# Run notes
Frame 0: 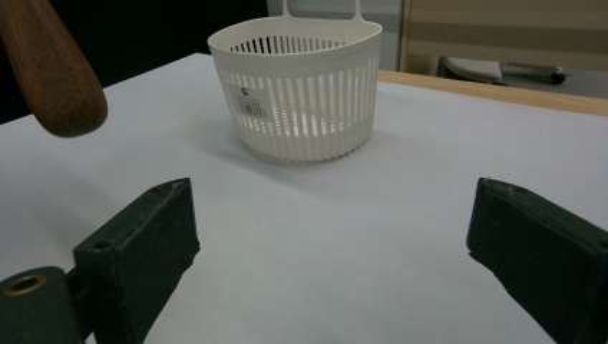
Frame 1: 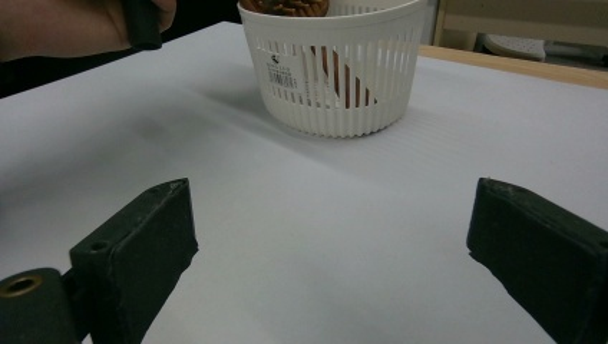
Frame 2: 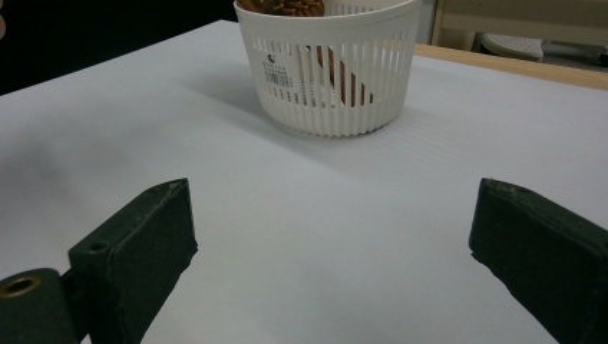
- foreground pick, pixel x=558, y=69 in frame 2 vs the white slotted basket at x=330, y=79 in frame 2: the white slotted basket at x=330, y=79 in frame 2
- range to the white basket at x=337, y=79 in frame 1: 24.1 cm
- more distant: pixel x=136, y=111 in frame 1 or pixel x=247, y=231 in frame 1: pixel x=136, y=111 in frame 1
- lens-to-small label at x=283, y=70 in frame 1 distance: 24.5 cm
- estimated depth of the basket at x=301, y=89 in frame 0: 24.6 cm
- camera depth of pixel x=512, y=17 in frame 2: 116.4 cm
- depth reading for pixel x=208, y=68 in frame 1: 43.7 cm
